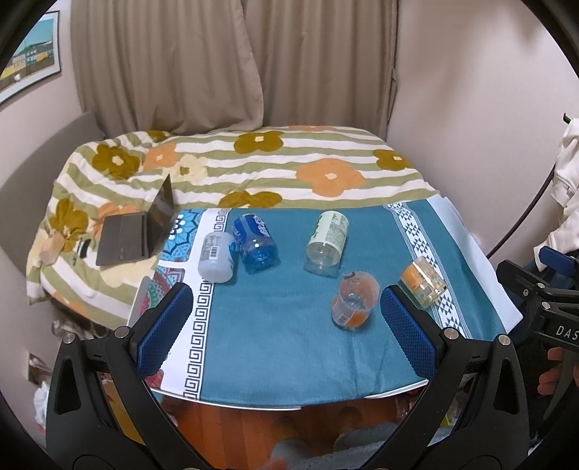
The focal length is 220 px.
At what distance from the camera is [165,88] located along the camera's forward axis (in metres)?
1.11

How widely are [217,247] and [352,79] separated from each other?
1466mm

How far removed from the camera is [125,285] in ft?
1.81

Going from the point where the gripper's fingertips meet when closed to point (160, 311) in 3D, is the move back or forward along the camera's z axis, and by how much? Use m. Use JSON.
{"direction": "back", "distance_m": 0.050}

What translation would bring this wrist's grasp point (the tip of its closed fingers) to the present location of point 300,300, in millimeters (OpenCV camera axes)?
(22, 96, 225)

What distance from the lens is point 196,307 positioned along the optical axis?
34.0cm

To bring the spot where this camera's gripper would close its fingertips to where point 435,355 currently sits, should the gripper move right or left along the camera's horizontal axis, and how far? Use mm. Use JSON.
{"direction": "right", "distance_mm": 54}

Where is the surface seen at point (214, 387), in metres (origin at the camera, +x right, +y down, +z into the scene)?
(-0.105, 0.238, 0.243)

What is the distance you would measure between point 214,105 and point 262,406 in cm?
148.9

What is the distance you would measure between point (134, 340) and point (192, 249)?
39.1 centimetres

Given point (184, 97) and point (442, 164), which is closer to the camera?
point (442, 164)

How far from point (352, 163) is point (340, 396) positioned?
97.7 cm

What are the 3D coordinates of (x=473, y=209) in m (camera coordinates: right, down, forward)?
(0.848, -0.058, 0.758)

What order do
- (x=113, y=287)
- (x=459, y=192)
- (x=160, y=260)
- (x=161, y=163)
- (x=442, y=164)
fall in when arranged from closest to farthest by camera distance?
(x=160, y=260)
(x=113, y=287)
(x=459, y=192)
(x=442, y=164)
(x=161, y=163)

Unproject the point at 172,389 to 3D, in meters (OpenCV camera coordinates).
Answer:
(-0.171, 0.250, 0.227)

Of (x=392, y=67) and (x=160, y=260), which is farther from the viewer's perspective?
(x=392, y=67)

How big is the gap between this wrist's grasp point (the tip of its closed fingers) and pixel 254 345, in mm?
232

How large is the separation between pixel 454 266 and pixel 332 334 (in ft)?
1.06

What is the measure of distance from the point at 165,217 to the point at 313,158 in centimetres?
71.2

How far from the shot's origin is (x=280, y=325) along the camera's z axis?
32.4cm

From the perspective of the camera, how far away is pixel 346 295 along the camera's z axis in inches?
10.80

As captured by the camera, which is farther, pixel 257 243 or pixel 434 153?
pixel 434 153

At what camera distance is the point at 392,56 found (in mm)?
1062

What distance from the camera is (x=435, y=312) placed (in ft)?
1.05

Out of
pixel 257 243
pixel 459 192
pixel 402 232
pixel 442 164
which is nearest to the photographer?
pixel 257 243

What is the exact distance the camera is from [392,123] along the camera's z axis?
1343 mm

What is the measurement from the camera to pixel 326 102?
4.488 feet
